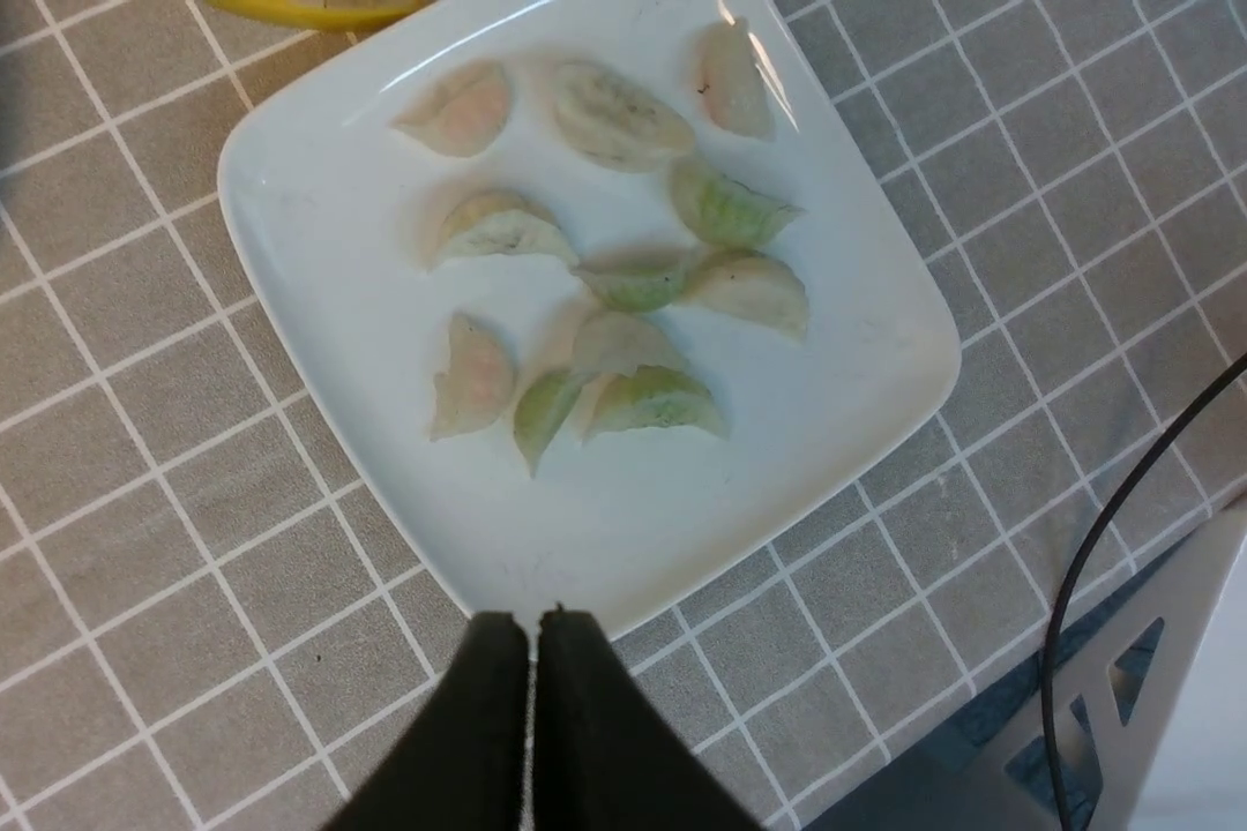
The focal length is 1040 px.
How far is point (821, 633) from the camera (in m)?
0.413
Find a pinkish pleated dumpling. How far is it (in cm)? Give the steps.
Position in the image: (454, 122)
Endpoints: (426, 146), (506, 78)
Size in pixels = √((506 − 426)² + (146 − 78)²) = 105 px
Real size ≈ 4.1 cm
Depth = focal length × real size ÷ size in pixels = 1040 × 4.1 ÷ 105 = 40.6 cm
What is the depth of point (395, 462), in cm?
37.5
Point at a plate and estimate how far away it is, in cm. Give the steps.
Position in the image: (649, 503)
Endpoints: (334, 429), (845, 132)
Size in pixels = √((845 − 334)² + (429 − 132)²) = 591 px
Real size ≈ 23.5 cm
Depth = focal length × real size ÷ size in pixels = 1040 × 23.5 ÷ 591 = 41.4 cm
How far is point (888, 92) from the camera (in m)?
0.452
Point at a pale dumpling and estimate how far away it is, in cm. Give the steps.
Position in the image: (475, 384)
Endpoints: (459, 434), (489, 331)
Size in pixels = √((489 − 459)² + (434 − 331)²) = 107 px
Real size ≈ 4.0 cm
Depth = focal length × real size ÷ size in pixels = 1040 × 4.0 ÷ 107 = 38.9 cm
